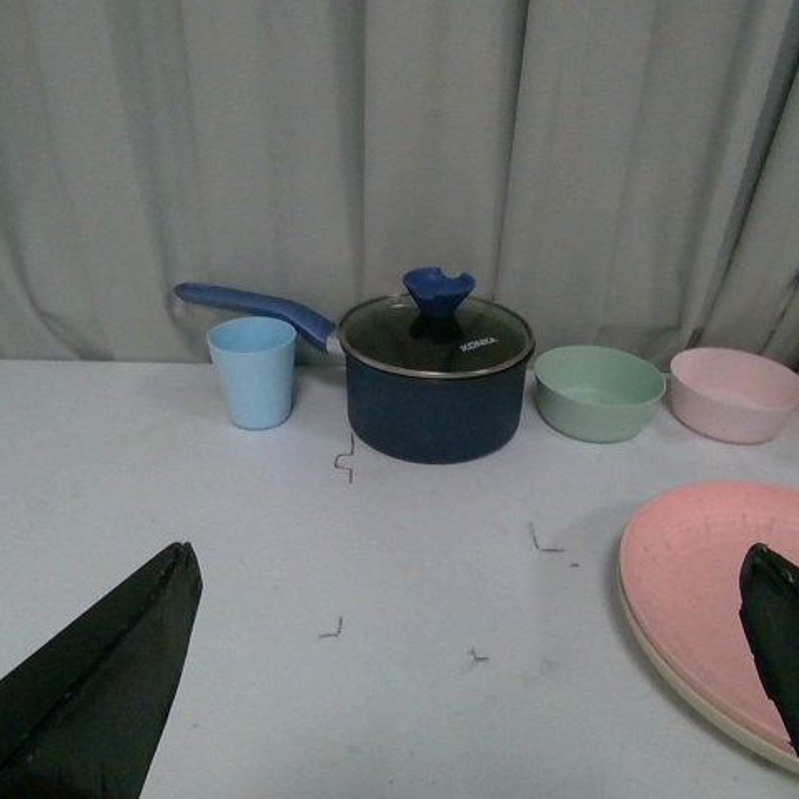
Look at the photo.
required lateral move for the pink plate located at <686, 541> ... Right.
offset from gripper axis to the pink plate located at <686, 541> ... Right 7.7 in, down 9.6 in.
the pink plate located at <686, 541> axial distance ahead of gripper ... 10.9 in.
